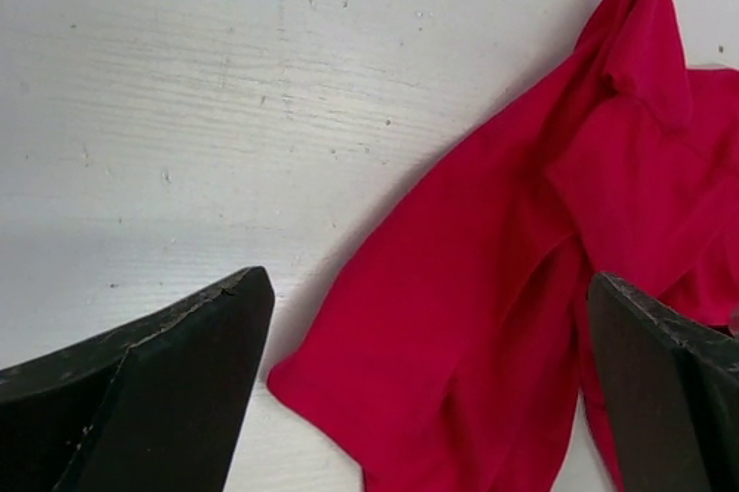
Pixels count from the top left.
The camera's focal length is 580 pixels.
Measure the sideways offset of the red t-shirt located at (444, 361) from the jaws.
Right by 0.003 m

What advance is still needed to bring the fingertips level with the red t-shirt?
Options: 0.123 m | 0.063 m
0.063 m

